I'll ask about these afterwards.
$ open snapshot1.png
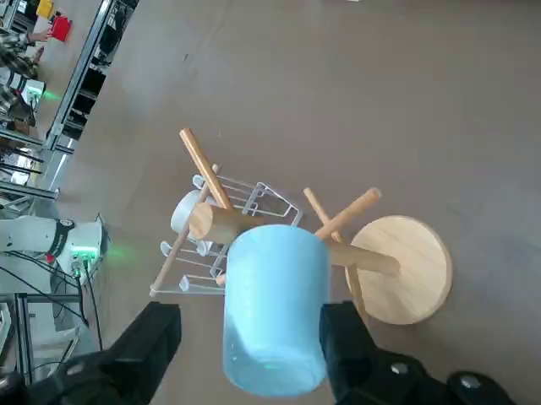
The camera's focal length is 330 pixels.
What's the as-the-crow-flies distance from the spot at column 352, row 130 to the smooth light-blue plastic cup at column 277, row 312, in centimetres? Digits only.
45
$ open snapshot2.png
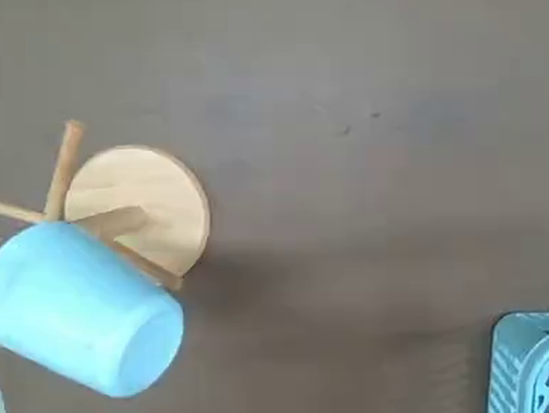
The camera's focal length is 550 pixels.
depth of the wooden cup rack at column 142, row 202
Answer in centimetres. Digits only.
58
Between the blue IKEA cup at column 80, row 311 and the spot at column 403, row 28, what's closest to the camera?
blue IKEA cup at column 80, row 311
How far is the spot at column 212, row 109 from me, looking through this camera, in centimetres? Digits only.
58
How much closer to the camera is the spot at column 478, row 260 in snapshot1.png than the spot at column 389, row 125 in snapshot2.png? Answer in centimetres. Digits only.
18
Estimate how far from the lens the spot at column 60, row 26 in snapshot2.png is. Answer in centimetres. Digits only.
58
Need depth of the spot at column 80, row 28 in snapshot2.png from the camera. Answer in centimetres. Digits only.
58
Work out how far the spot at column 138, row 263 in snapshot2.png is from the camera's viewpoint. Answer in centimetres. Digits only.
45
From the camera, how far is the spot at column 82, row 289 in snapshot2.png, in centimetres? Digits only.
28
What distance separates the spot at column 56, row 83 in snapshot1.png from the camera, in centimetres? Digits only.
232
